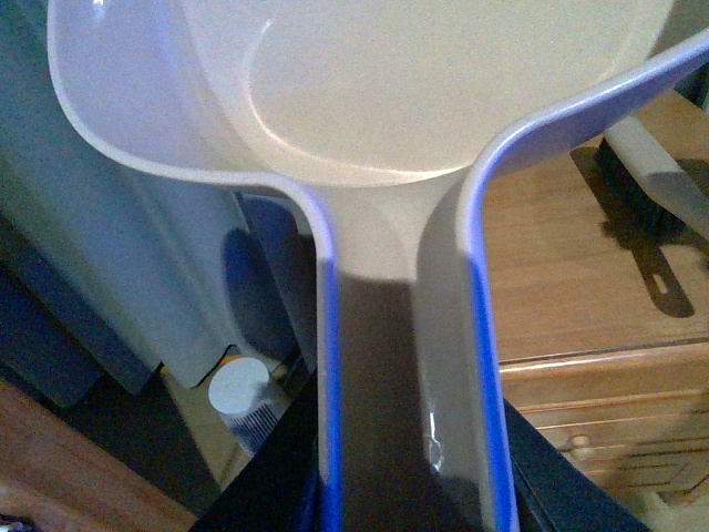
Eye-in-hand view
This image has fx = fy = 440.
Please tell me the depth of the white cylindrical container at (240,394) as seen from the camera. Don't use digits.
seventy-six centimetres
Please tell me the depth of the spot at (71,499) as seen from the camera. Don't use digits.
thirty-eight centimetres
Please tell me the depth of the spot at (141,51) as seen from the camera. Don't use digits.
seventeen centimetres
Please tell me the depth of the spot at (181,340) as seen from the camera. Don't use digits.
eighty-eight centimetres
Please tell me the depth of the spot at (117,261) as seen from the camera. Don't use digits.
seventy-one centimetres
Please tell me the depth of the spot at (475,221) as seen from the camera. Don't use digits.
seven centimetres
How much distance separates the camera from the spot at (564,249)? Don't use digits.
forty-three centimetres
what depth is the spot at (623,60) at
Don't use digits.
thirteen centimetres
